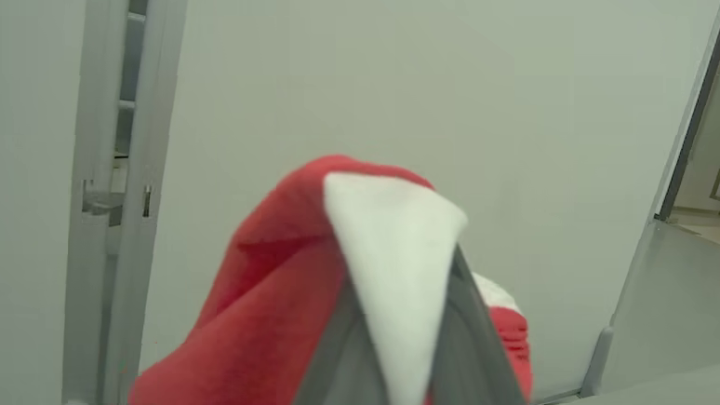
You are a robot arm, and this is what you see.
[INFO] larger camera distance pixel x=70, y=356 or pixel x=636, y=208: Pixel x=636, y=208.
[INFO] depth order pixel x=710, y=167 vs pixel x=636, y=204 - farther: Pixel x=710, y=167.
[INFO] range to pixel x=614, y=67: 0.708m.
